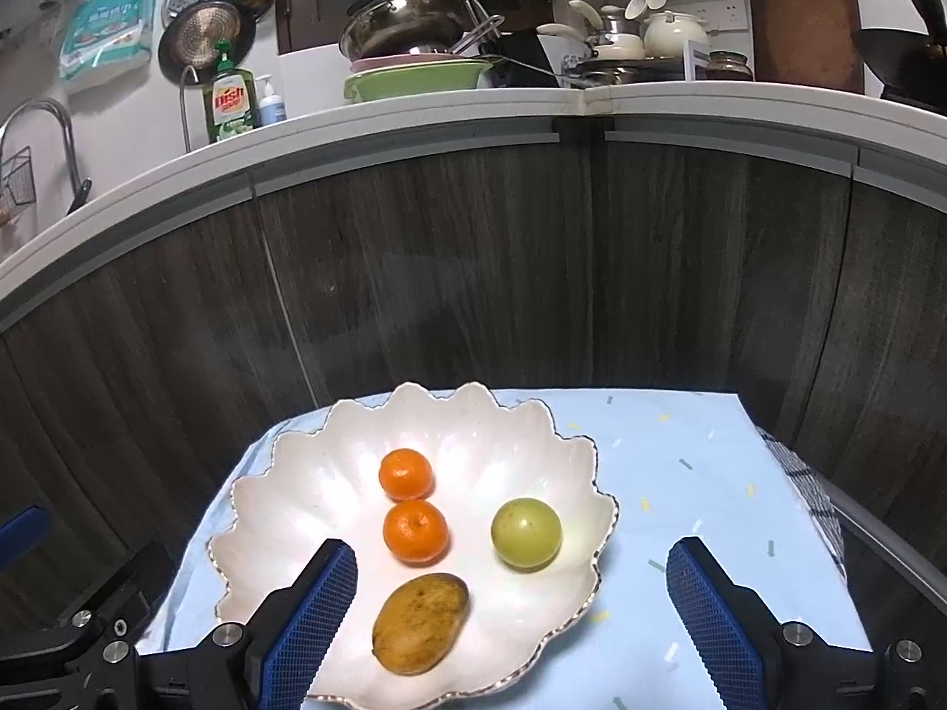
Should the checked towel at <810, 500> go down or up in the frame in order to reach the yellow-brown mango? down
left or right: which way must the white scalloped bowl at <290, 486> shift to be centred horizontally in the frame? right
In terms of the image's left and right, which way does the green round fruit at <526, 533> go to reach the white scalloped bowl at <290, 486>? left
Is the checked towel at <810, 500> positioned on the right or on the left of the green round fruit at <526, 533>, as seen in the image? right
